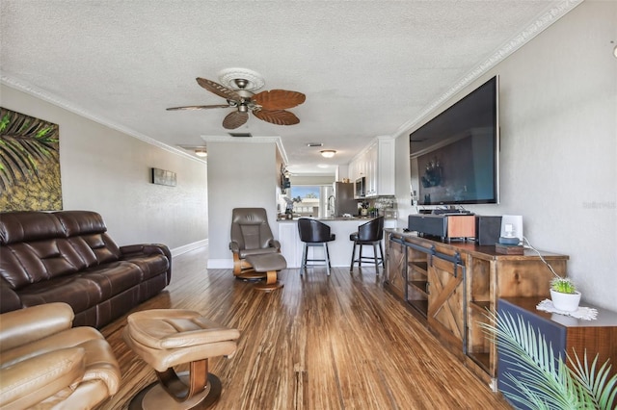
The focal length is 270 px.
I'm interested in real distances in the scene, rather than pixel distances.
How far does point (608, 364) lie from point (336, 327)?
174 cm

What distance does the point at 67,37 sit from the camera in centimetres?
207

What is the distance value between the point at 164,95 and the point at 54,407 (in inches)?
119

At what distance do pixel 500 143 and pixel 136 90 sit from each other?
12.2ft

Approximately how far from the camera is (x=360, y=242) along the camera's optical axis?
4.34 meters

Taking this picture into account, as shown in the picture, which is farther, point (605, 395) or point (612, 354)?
point (612, 354)

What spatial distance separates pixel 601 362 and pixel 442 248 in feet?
3.43

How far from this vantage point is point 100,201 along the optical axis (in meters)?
4.04

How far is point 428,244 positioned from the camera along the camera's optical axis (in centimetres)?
242

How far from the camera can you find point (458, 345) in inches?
78.1

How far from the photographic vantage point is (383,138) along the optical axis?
16.5ft

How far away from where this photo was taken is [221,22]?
1913 mm

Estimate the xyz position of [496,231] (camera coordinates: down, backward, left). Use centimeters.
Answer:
(20, -205, -143)

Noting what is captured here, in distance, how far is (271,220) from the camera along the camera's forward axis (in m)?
5.07

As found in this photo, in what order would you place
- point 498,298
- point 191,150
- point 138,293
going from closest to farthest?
point 498,298
point 138,293
point 191,150

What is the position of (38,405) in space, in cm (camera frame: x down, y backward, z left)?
(78, -105, 105)

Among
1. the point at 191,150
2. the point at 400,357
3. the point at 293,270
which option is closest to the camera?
the point at 400,357

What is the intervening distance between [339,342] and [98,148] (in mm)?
4286

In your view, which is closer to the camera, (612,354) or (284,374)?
(612,354)

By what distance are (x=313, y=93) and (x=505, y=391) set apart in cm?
302

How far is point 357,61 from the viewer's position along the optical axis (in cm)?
243

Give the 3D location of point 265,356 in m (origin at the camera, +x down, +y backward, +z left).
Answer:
(1.15, -2.04, 0.32)

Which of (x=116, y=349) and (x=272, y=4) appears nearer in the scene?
(x=272, y=4)
